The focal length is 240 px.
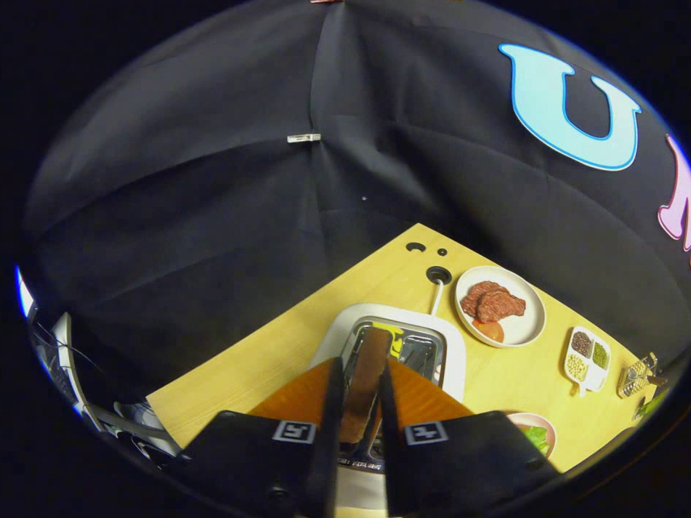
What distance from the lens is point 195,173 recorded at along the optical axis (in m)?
0.432

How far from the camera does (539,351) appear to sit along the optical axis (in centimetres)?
28.8

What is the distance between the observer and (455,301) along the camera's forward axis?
0.370 m

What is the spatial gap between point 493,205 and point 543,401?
473 millimetres

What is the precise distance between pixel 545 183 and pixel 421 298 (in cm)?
37.3

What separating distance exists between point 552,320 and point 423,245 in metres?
0.354

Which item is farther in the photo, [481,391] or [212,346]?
[212,346]

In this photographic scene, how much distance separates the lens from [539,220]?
0.374 meters

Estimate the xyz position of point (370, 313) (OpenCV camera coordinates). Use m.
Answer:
(0.021, 0.054, 0.201)

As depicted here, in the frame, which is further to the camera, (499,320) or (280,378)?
(499,320)

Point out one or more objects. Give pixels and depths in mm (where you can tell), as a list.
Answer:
- small wire basket (636,375)
- table (438,274): 451 mm
- white toaster (452,343): 173 mm
- white plate (526,332): 318 mm

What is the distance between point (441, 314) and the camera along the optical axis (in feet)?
1.231

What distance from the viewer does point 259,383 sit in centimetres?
27.7

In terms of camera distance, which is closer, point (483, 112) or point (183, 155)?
point (483, 112)

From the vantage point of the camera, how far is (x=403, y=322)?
0.193m

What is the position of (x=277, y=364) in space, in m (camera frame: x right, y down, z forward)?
(-0.101, 0.172, 0.304)

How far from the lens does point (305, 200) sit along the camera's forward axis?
2.347 feet

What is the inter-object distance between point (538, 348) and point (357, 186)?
67.8 cm
